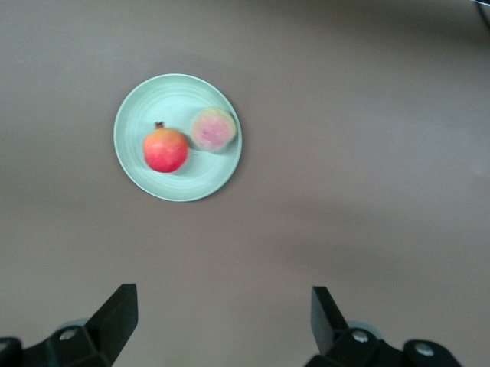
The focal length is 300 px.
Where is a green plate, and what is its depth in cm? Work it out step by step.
Location: (171, 99)
Opposite edges: (114, 138), (241, 138)
Apparent size = 241 - 114 = 127 px
Physical size: about 22.9 cm
Distance from the camera = focal length * physical size / apparent size = 300 * 22.9 / 127 = 54.1 cm
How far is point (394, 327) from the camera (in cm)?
61.2
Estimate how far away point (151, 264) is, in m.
0.59
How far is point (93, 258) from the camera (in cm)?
59.2
